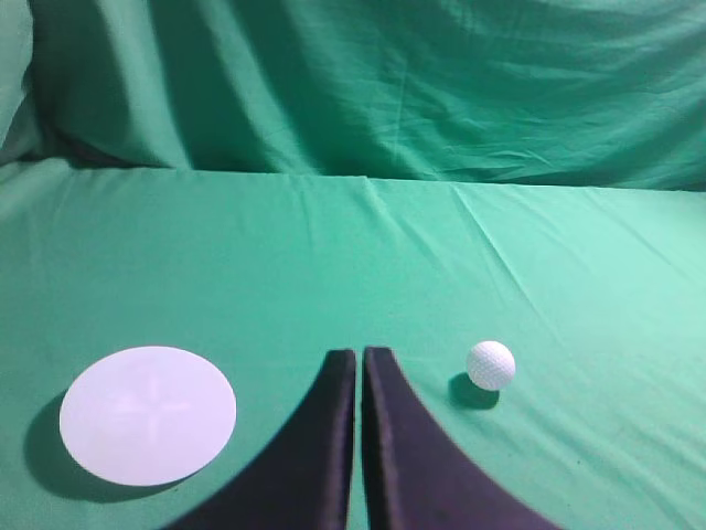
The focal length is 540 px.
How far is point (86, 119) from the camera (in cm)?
66.9
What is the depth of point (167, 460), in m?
0.362
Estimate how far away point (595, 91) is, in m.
0.800
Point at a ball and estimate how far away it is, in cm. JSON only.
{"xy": [491, 361], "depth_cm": 43.8}
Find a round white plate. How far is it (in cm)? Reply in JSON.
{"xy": [148, 414], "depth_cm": 38.7}
